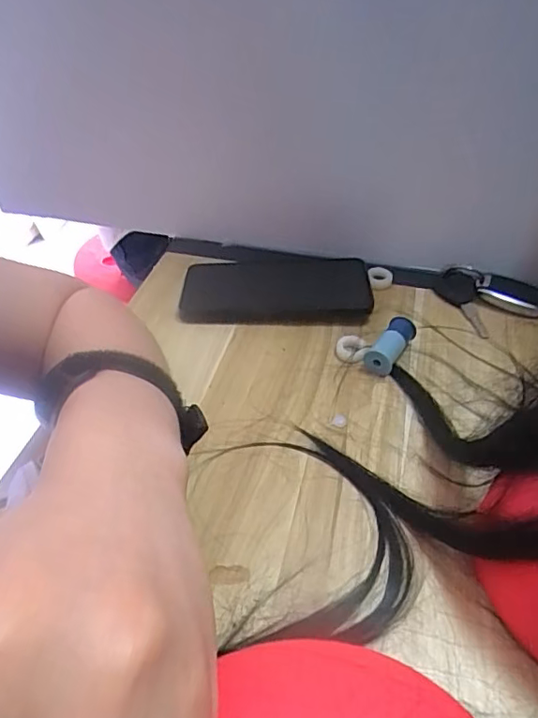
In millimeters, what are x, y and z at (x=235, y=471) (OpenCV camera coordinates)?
(-21, 70, 334)

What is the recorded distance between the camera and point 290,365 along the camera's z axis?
0.404m

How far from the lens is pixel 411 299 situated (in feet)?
1.521

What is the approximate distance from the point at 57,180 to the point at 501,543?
50.1 centimetres

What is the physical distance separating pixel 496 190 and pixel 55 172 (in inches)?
16.09

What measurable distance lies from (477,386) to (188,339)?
0.732 feet

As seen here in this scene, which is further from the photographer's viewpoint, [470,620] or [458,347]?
[458,347]

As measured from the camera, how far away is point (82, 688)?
3.78 inches

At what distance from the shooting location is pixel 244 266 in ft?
1.622

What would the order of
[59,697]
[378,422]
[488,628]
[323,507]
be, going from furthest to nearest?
[378,422] > [323,507] > [488,628] > [59,697]

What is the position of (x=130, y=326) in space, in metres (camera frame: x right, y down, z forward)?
(-0.081, -0.019, 0.313)

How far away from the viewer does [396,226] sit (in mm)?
399

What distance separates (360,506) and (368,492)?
0.036 feet

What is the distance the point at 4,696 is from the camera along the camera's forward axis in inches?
3.60

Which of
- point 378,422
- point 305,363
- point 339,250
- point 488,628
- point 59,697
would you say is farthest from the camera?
point 339,250

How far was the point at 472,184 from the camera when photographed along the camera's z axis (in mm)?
327

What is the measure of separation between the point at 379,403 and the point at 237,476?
0.374 ft

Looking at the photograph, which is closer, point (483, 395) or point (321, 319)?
point (483, 395)

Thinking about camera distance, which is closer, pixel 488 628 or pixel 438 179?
pixel 488 628

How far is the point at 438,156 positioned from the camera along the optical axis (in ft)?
0.943

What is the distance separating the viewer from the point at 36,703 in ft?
0.304

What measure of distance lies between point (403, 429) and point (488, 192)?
0.537 feet

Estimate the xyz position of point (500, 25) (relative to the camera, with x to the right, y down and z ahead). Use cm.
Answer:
(6.9, -9.9, 15.8)
